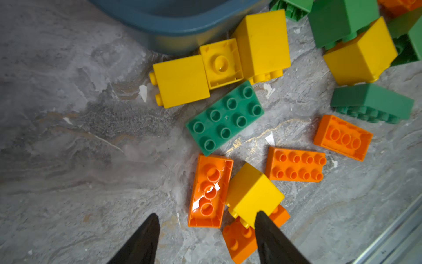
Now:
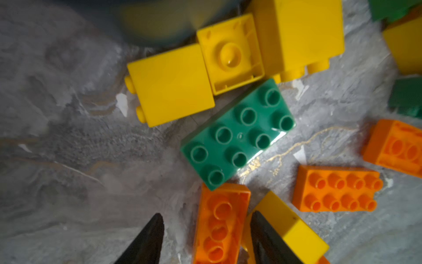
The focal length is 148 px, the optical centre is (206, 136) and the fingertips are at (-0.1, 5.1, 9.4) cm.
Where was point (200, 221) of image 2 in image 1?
[196, 182]
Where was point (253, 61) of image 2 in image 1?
[236, 69]
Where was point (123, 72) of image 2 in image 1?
[146, 70]
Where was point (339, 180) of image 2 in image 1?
[296, 156]
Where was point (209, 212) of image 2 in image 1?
[203, 175]
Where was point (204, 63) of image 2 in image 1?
[204, 67]
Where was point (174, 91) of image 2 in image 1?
[183, 85]
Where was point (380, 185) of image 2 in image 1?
[325, 161]
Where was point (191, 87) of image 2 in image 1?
[194, 82]
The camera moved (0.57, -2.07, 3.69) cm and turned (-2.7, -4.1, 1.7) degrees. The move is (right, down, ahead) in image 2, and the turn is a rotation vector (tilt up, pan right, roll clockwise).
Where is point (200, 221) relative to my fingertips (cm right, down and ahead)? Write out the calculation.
Match in image 1: (196, 182)
Lens distortion: small
Without the rotation = (196, 182) rotated by (2.7, 4.1, -1.7) degrees = (208, 174)
Parallax in y = 174 - 221 = -47 px
Pixels from centre = 174 - 136 = 38 px
Depth = (focal length × move down - pixels from centre × move ahead) / parallax = (148 × (-2.07) - 38 × 3.69) / (-47) = (-306.36 - 140.22) / (-47) = -446.58 / (-47) = 9.5 cm
Right of the camera ≈ -0.4 cm
Down from the camera ≈ 5.1 cm
Offset = (right, down, depth) - fingertips = (-0.4, 5.1, 9.5) - (-0.1, 5.1, 9.4) = (-0.3, 0.0, 0.1) cm
Between the fingers? yes
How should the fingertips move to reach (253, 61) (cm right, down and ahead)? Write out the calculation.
Match in image 1: (236, 69)
Lens distortion: small
Without the rotation = (236, 69) rotated by (2.7, 4.1, -1.7) degrees = (246, 58)
Parallax in x = 246 - 253 = -7 px, too small to triangulate
Estimated depth ≈ 8.8 cm
Right of the camera ≈ 2.8 cm
Down from the camera ≈ -4.2 cm
Offset = (right, down, depth) - fingertips = (2.8, -4.2, 8.8) - (-0.1, 5.1, 9.4) = (2.9, -9.3, -0.6) cm
Between the fingers? no
